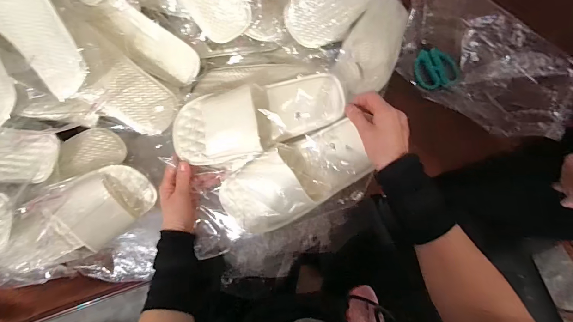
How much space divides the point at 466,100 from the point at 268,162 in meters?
0.43

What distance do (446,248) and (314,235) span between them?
0.654 feet

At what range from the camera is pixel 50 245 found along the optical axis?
1.522ft

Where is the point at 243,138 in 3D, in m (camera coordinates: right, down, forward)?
(-0.065, -0.033, 0.457)

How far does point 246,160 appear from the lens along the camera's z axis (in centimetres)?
51.5

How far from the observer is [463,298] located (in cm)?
36.8

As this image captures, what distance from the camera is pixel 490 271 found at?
369mm

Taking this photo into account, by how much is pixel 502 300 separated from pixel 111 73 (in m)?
0.60

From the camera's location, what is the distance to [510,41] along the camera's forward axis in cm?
58.3

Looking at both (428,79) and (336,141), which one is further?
(428,79)

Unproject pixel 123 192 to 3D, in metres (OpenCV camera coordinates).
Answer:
(-0.244, 0.047, 0.453)

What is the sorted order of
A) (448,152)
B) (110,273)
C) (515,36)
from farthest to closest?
(448,152), (515,36), (110,273)

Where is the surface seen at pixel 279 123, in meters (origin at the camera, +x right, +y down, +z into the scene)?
(-0.012, -0.055, 0.463)

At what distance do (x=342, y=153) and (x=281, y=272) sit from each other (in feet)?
0.67

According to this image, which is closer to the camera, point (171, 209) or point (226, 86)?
point (171, 209)

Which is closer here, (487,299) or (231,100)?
(487,299)

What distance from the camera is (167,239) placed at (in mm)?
473

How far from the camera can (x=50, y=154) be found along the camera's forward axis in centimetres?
44.2

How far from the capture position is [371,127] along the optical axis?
43.6cm

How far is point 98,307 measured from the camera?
1.16 meters

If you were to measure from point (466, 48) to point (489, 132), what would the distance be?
16.7 centimetres

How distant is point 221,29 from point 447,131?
1.586ft

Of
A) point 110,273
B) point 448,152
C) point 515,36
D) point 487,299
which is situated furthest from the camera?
point 448,152
